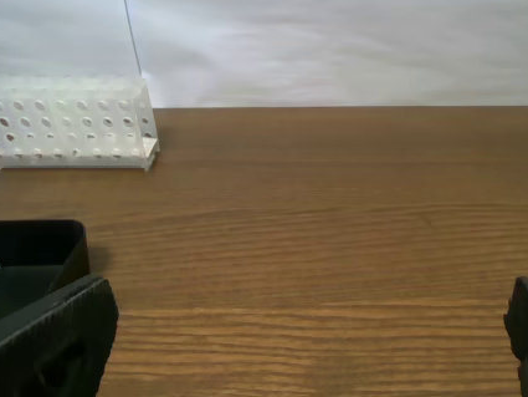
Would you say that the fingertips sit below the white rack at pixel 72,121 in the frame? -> Yes.
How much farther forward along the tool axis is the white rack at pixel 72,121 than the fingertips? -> 30.1 cm.
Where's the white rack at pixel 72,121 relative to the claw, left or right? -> Left.
